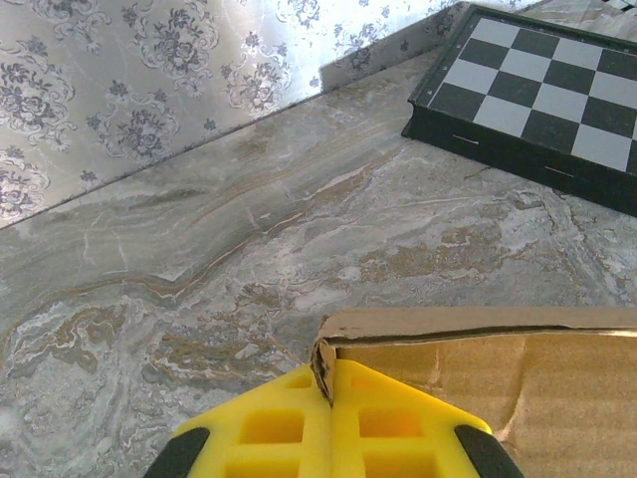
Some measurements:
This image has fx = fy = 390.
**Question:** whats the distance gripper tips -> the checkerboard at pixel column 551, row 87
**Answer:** 36.9 centimeters

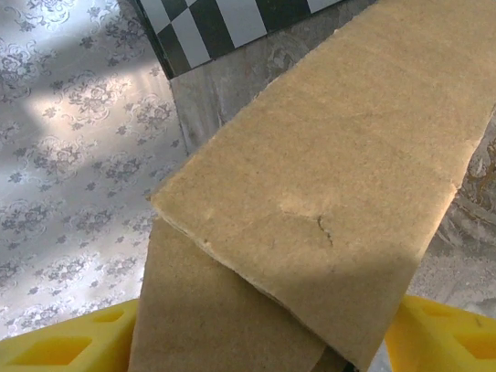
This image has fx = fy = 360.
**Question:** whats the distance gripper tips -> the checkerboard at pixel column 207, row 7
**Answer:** 21.9 centimeters

